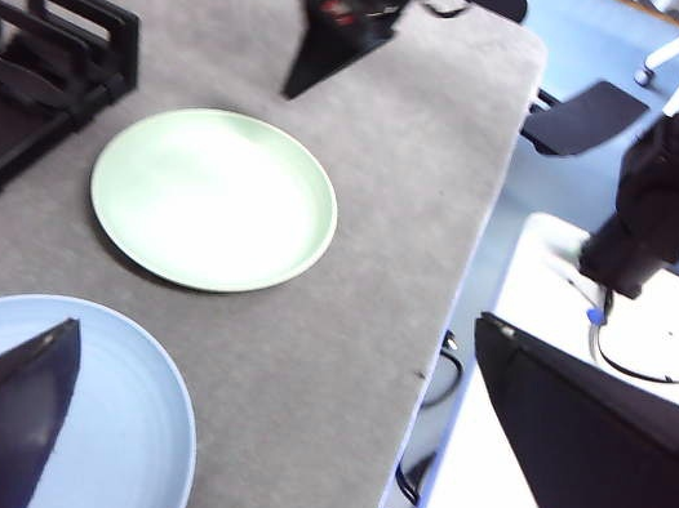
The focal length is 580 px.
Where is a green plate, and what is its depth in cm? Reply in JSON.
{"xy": [212, 197], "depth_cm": 50.7}
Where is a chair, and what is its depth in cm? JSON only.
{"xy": [586, 115], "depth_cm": 130.9}
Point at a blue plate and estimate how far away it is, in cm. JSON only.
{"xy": [134, 424], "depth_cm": 36.8}
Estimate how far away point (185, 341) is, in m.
0.416
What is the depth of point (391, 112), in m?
0.641
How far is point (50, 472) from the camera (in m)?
0.343
